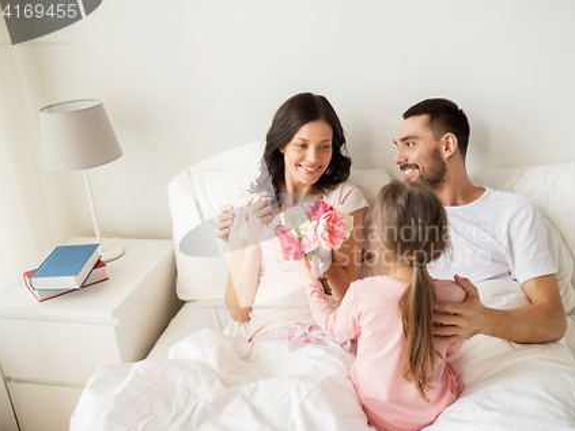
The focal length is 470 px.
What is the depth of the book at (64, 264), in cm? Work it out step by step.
Edges: (32, 288), (98, 244)
Real size ≈ 28.5 cm
Size in the image = √((98 - 32)² + (288 - 244)²) = 79 px
Depth = focal length · real size / size in the image = 470 · 28.5 / 79 = 169.6 cm
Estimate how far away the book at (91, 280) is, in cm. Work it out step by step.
Edges: (27, 288), (105, 263)
Real size ≈ 30.6 cm
Size in the image = √((105 - 27)² + (288 - 263)²) = 82 px
Depth = focal length · real size / size in the image = 470 · 30.6 / 82 = 175.4 cm
